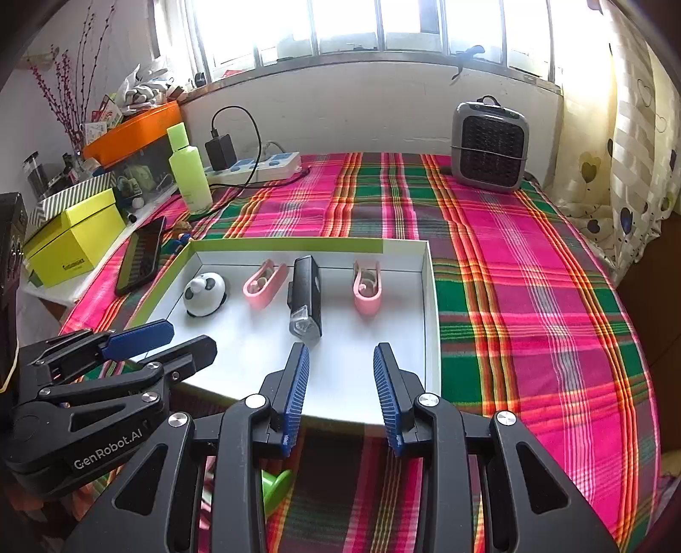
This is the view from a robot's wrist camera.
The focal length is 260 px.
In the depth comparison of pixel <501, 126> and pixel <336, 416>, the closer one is pixel <336, 416>.
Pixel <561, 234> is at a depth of 25.0 centimeters.
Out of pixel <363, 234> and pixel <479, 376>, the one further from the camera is pixel <363, 234>.
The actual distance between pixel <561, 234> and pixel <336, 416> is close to 34.8 centimeters.
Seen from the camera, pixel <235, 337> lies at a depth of 19.9 centimeters.
